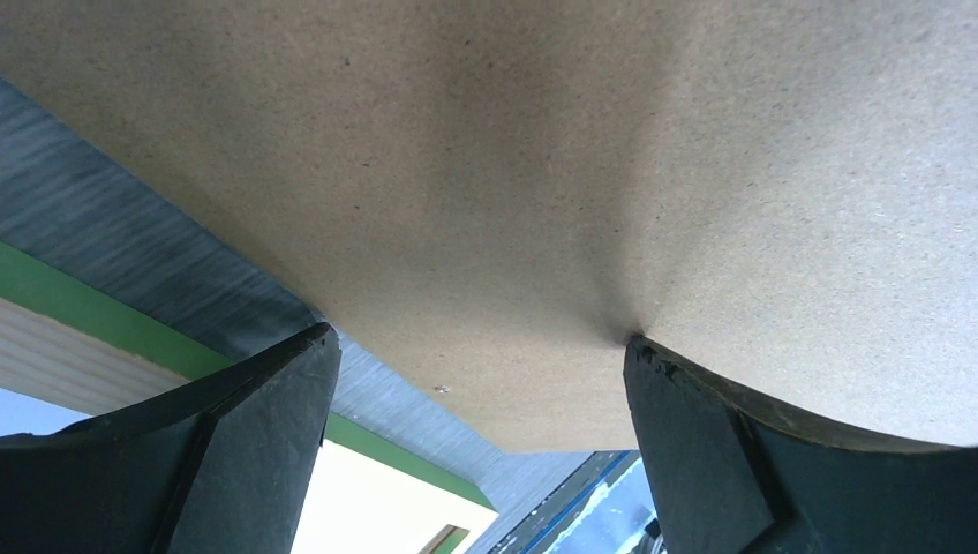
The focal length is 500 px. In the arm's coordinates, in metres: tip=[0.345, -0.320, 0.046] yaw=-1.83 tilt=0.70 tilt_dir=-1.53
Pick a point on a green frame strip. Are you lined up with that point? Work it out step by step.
Green frame strip: pixel (38, 287)
Going straight down, the gripper lands at: (475, 336)
Error right in the picture ≈ -0.085 m
Error up in the picture ≈ 0.050 m
Picture right, in the arm's axes = (cos(yaw), sin(yaw)) = (cos(-1.83), sin(-1.83)) = (-0.256, -0.967)
Picture up, in the arm's axes = (-sin(yaw), cos(yaw)) = (0.967, -0.256)
Move = error right × picture right + error up × picture up = -0.085 × (-0.256, -0.967) + 0.050 × (0.967, -0.256) = (0.070, 0.069) m
Target = tip + move = (0.345, -0.320) + (0.070, 0.069) = (0.415, -0.251) m
Distance to move = √(0.070² + 0.069²) = 0.098 m
Lined up (within 0.02 m)? 0.098 ≥ 0.02, so no
